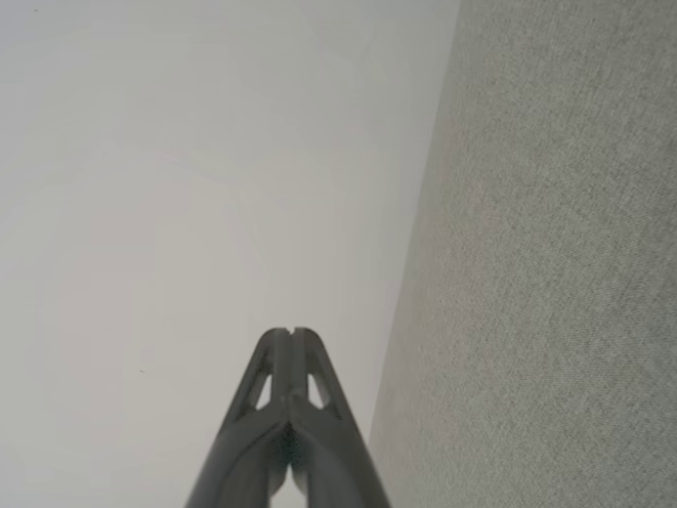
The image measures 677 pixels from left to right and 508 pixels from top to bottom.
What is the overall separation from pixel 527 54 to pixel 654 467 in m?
0.169

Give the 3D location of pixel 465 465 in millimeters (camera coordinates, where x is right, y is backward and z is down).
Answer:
(70, -291, 118)

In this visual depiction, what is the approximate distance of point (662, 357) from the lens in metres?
0.158

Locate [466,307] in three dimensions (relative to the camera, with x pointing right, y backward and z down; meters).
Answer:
(0.071, -0.296, 0.031)

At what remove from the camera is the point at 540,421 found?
0.219 metres

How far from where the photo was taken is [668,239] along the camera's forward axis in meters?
0.156

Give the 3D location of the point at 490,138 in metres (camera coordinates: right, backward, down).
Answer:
(0.077, -0.270, -0.059)

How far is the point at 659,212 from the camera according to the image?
158 millimetres

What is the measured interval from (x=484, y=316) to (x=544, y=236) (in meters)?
0.067

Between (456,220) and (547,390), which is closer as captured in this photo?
(547,390)

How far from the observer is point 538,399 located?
22.1 cm

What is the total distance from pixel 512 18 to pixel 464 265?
13.0cm

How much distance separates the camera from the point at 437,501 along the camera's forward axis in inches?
13.26

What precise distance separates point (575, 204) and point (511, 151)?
0.058 meters

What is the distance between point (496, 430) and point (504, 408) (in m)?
0.016

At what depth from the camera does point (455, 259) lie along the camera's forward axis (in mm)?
315

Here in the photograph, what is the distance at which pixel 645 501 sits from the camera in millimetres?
164

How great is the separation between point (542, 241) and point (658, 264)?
0.198ft

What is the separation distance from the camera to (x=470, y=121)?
0.297 meters
